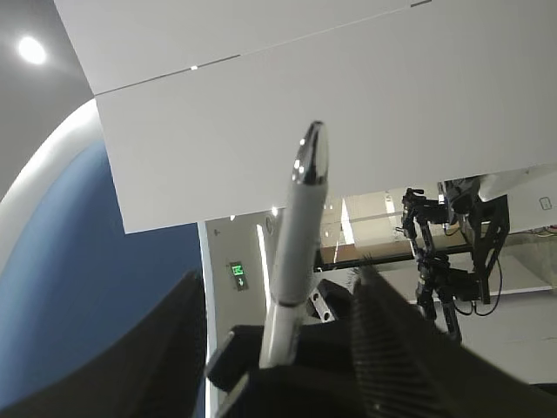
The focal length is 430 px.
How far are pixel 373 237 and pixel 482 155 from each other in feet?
16.214

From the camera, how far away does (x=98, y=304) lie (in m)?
2.532

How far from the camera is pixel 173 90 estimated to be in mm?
1164

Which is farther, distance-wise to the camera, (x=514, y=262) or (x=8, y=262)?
(x=514, y=262)

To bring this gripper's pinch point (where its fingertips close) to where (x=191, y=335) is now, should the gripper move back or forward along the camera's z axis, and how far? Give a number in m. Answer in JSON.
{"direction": "back", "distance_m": 0.021}

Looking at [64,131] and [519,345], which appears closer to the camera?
[64,131]

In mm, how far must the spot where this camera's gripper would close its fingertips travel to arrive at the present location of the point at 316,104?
1018

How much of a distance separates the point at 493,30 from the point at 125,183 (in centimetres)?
102.6

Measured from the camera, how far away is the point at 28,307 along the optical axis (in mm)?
2100

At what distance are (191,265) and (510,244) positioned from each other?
2.797m

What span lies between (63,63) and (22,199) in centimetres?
105.7

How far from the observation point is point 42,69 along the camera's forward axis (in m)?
2.716

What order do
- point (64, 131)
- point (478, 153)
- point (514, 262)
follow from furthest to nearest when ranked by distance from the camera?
1. point (514, 262)
2. point (64, 131)
3. point (478, 153)

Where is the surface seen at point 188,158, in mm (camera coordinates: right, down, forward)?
(-255, -97, 1187)

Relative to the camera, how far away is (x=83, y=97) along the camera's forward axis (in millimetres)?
2971

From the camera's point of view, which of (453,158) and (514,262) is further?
(514,262)

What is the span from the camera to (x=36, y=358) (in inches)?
82.33

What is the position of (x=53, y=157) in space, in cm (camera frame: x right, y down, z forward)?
(-134.5, -21.1, 255.2)

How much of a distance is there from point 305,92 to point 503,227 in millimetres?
938

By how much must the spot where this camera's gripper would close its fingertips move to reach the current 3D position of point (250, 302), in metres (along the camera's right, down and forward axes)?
(-0.310, 1.107, 4.286)

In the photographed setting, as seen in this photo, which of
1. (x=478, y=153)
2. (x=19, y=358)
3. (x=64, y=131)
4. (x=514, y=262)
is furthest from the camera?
(x=514, y=262)

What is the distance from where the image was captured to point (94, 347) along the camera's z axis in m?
2.449

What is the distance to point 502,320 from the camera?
3502mm

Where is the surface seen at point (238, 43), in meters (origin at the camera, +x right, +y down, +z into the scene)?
(-0.107, -0.385, 1.110)

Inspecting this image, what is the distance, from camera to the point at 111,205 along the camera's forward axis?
2765 millimetres

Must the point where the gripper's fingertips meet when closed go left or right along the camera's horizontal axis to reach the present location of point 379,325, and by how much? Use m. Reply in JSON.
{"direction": "right", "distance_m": 0.023}

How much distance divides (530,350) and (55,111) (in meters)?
3.782
